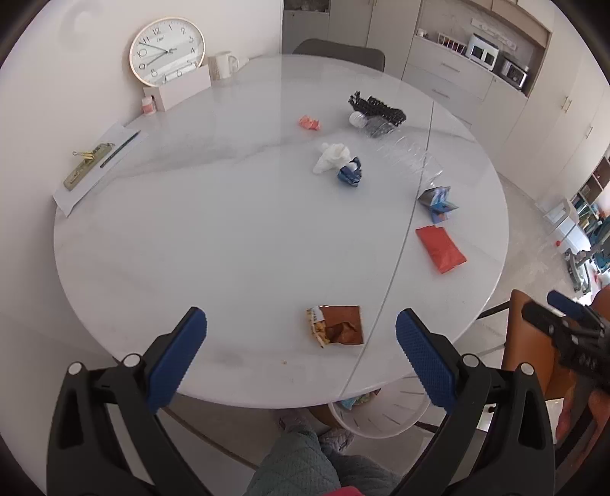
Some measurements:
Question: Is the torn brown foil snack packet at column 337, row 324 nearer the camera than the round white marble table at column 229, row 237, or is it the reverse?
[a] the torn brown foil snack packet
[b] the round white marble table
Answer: a

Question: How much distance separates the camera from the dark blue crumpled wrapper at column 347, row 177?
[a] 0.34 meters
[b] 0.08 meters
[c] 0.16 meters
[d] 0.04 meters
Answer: a

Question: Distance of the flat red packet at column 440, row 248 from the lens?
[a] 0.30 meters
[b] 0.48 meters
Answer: a

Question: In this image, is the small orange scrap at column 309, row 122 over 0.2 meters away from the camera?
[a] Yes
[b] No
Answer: a

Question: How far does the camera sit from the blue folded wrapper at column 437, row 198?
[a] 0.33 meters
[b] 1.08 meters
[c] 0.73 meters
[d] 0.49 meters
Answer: a

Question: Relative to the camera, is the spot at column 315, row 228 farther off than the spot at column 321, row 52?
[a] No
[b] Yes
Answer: a

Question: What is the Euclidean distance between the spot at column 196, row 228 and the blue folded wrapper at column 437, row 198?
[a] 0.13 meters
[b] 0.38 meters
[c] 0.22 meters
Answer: b

